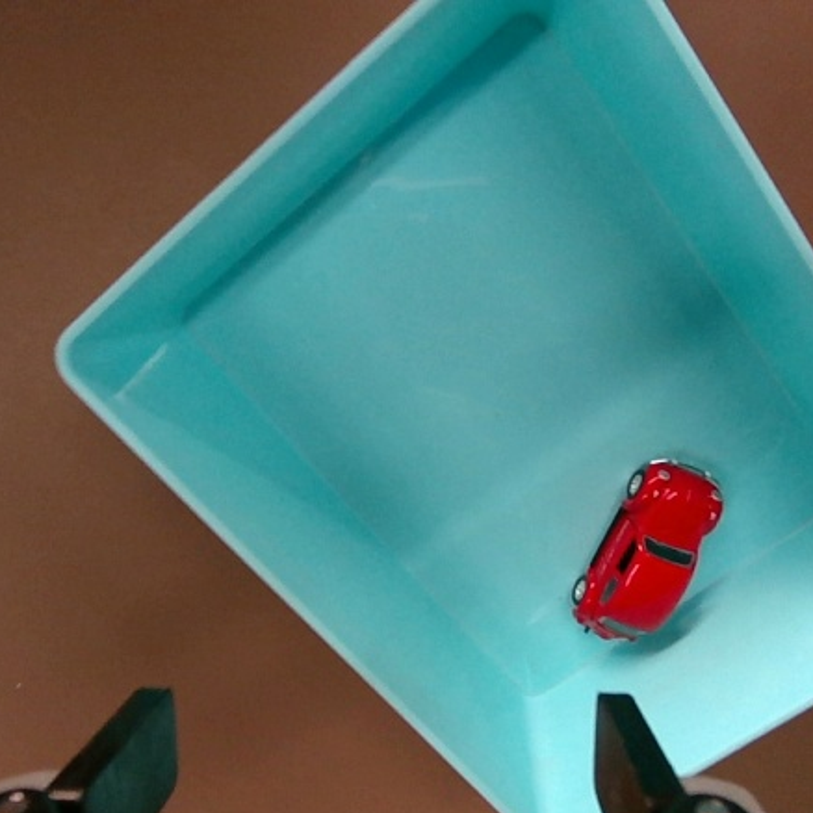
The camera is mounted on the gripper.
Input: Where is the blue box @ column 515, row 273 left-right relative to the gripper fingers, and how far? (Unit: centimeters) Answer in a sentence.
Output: Laterally, the blue box @ column 515, row 273 lies away from the gripper tips by 5.0 centimeters to the right.
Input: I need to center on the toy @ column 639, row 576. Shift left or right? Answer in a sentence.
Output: To bring the tool in line with the toy @ column 639, row 576, nudge it right.
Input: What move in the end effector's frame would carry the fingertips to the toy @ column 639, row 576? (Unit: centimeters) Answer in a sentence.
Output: The TCP reaches the toy @ column 639, row 576 after a tool-frame translation of 11.2 centimeters to the right, 2.6 centimeters down and 19.1 centimeters forward.
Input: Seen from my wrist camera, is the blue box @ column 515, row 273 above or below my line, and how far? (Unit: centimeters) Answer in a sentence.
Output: The TCP, moving up or down in the tool frame to center on the blue box @ column 515, row 273, needs to go 12.3 centimeters up.
